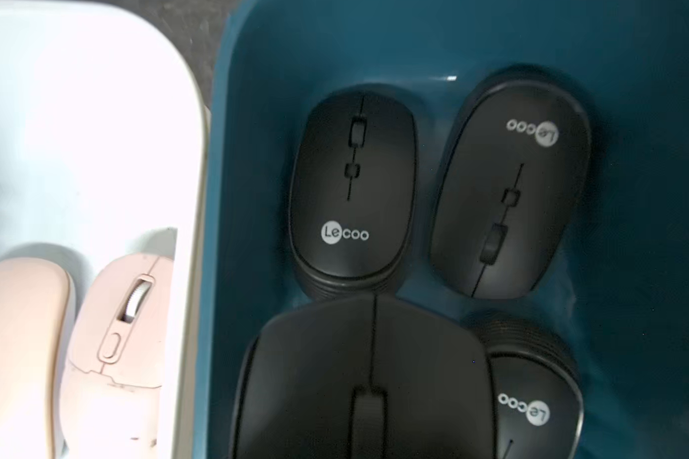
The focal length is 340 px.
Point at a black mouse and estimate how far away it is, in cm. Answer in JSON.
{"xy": [355, 169], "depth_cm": 14.4}
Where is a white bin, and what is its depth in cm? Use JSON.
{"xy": [53, 110], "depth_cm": 16.2}
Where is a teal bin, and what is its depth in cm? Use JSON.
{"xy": [414, 34], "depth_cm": 14.3}
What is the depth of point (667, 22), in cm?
10.9
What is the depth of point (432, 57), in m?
0.15
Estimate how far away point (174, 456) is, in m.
0.11
